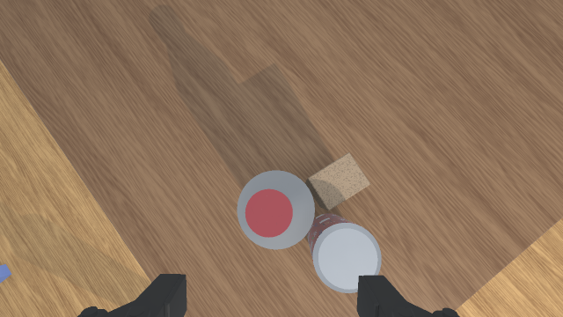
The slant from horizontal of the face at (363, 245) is 0 degrees.
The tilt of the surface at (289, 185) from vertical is 28 degrees.
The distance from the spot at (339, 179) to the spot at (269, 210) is 99 mm.
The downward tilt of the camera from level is 82 degrees.
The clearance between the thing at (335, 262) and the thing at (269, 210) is 8 mm.
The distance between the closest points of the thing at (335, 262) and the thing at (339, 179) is 9 mm.
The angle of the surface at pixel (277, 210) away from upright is 90 degrees.
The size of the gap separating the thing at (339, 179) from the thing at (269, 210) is 5 mm.
